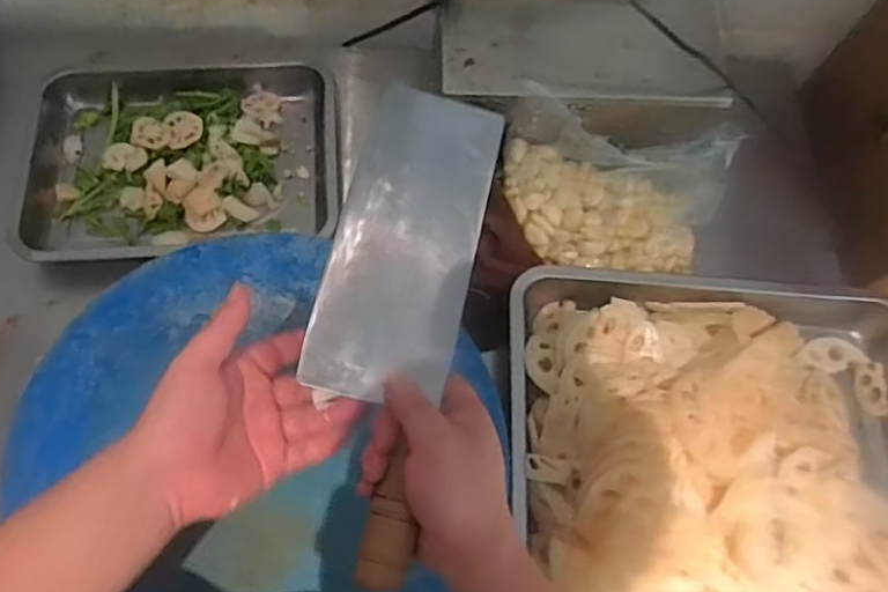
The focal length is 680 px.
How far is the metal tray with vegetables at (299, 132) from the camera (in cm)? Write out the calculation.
Endpoints: (26, 166), (338, 158)
Real size ≈ 35.4 cm
Size in the image = √((338 − 26)² + (166 − 158)²) = 312 px
Distance from the camera = focal length × real size ÷ size in the image = 680 × 35.4 ÷ 312 = 77.2 cm
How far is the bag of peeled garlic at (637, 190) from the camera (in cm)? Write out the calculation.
Endpoints: (502, 156), (719, 204)
Real size ≈ 21.2 cm
Size in the image = √((719 − 502)² + (204 − 156)²) = 222 px
Distance from the camera = focal length × real size ÷ size in the image = 680 × 21.2 ÷ 222 = 64.9 cm
